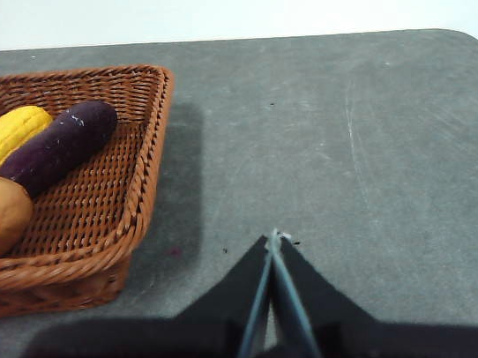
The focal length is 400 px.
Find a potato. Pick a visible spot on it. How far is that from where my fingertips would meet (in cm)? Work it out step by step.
Where the fingertips would meet: at (276, 243), depth ~ 13.4 cm
Potato: at (10, 208), depth ~ 24.1 cm
Ahead = object depth - fingertip depth = 24.1 - 13.4 = 10.7 cm
Right of the fingertips ~ -16.1 cm
Down from the fingertips ~ -0.1 cm
Straight-line distance = sqrt(ahead**2 + right**2 + down**2) = sqrt(10.7**2 + (-16.1)**2 + (-0.1)**2) = 19.3 cm
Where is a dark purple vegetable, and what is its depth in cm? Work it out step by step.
Position in the image: (85, 128)
Opposite edges: (45, 129), (74, 165)
Span in pixels = sqrt((74 - 45)**2 + (165 - 129)**2) = 46 px
Actual span ~ 3.6 cm
Distance = focal length * actual span / span in pixels = 400 * 3.6 / 46 = 31.3 cm
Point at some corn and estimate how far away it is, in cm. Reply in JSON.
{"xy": [21, 123], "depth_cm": 34.3}
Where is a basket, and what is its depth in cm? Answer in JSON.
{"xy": [69, 263], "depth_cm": 19.3}
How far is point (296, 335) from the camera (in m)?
0.085
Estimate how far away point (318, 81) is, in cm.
54.3
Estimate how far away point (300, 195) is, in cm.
33.9
